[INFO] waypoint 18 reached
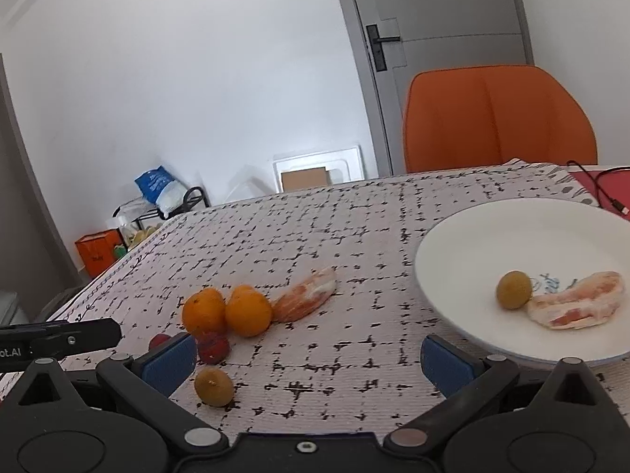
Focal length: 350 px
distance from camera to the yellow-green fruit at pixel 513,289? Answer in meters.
0.206 meters.
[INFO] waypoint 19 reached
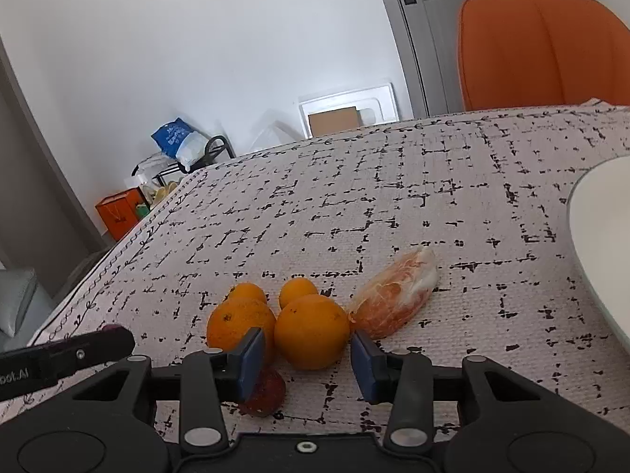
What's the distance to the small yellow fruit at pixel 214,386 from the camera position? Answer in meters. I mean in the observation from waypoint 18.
0.206 meters.
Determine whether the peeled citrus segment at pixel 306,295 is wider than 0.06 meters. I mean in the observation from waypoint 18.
No.
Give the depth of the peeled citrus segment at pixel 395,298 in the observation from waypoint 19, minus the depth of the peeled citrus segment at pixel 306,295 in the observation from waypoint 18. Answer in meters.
-0.108 meters.
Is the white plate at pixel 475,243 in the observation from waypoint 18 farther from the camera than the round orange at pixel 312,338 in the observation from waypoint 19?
Yes.
